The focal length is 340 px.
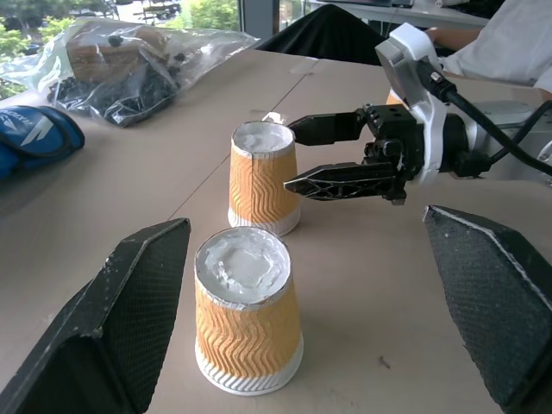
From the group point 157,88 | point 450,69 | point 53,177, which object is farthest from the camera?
point 450,69

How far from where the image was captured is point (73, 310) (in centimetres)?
6.1

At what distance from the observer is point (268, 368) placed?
0.204 m

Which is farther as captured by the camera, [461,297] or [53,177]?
[53,177]

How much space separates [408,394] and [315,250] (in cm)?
13.1

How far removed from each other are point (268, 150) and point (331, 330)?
0.480ft

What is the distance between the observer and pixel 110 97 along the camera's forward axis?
1.567 feet

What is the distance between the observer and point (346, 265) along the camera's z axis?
0.292 meters

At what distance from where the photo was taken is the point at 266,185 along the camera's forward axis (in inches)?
11.28

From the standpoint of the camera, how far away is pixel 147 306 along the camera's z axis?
0.071 m

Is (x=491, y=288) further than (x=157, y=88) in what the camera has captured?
No

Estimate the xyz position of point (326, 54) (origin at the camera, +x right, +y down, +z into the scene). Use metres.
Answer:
(0.157, -0.477, 1.031)

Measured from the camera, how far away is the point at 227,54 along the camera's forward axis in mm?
637

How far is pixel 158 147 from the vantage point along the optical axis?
0.440 meters

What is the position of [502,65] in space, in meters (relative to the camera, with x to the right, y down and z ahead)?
(0.593, -0.380, 0.871)

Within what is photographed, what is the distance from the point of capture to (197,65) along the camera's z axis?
23.20 inches

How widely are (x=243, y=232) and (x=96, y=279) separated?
142mm

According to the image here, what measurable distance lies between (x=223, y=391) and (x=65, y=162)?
1.133 ft

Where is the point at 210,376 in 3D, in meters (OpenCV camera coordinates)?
(-0.041, 0.107, 0.217)

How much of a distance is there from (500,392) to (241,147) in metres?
0.235

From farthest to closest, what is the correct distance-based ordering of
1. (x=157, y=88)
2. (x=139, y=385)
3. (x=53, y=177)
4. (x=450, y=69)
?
(x=450, y=69)
(x=157, y=88)
(x=53, y=177)
(x=139, y=385)

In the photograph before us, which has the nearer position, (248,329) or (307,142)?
(248,329)

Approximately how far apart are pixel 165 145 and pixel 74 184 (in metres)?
0.119
